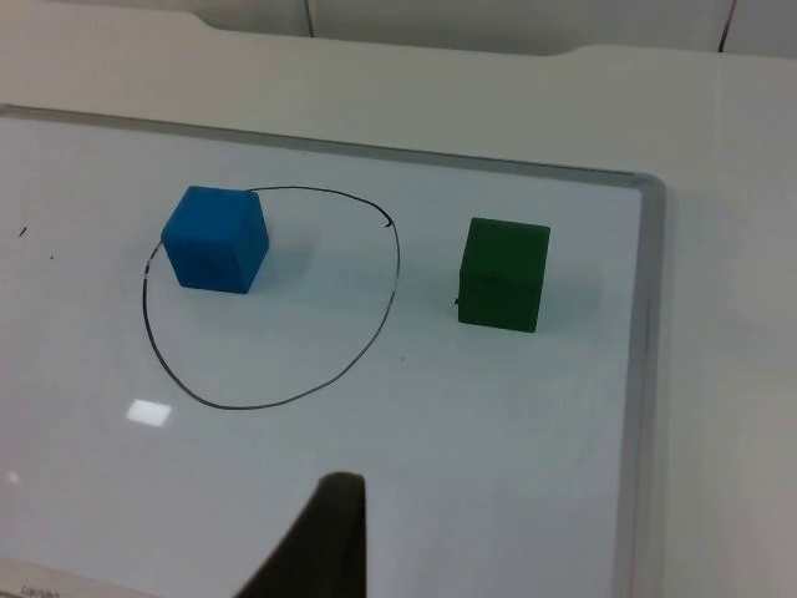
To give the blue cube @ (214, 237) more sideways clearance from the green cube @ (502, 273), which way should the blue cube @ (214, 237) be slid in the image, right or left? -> left
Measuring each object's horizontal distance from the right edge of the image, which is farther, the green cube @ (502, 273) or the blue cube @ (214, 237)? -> the blue cube
